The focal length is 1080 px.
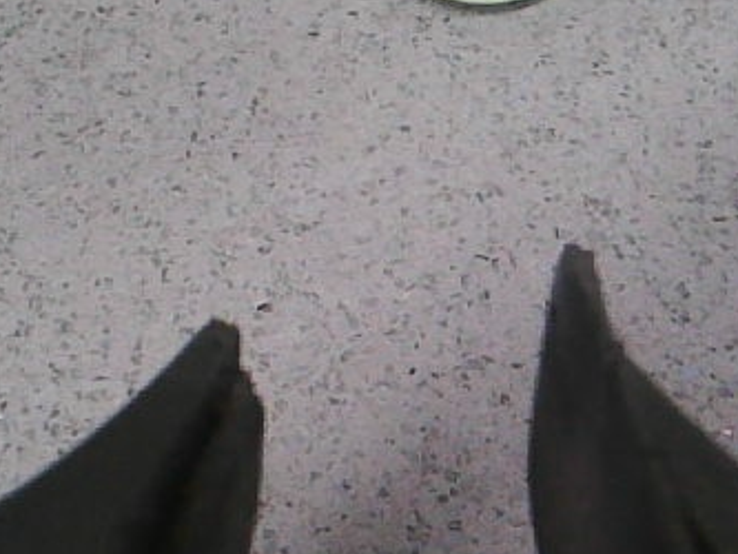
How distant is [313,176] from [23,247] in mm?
73

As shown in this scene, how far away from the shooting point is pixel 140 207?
10.91 inches

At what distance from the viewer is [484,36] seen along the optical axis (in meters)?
0.296

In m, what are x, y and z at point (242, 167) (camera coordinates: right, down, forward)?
(-0.033, -0.028, 0.281)

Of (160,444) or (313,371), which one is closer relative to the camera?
(160,444)

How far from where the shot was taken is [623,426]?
0.328 ft

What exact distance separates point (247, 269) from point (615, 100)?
108mm

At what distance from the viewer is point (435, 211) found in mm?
275

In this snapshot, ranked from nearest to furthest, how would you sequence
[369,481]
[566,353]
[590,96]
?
1. [566,353]
2. [369,481]
3. [590,96]

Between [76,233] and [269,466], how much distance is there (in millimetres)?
77

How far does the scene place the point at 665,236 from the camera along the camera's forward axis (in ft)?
0.887

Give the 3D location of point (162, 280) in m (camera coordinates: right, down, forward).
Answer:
(-0.050, 0.001, 0.269)

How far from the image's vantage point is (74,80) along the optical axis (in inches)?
11.53

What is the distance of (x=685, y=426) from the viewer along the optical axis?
0.320 feet

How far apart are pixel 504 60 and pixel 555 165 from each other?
0.115ft

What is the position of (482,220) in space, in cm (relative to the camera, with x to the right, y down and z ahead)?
(2.9, -1.4, 27.3)

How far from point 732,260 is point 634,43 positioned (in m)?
0.068

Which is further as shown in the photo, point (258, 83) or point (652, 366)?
point (258, 83)

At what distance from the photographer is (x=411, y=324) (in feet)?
0.862

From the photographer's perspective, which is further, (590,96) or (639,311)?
(590,96)

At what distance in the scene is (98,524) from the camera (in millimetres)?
81

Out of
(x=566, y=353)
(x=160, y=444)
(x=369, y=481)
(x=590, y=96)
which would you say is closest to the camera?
(x=160, y=444)

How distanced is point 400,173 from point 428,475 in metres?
0.077
